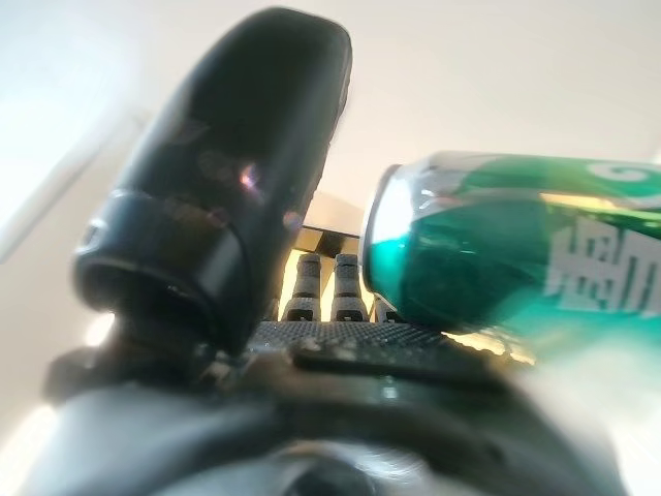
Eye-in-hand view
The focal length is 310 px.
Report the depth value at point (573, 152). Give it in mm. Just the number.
306
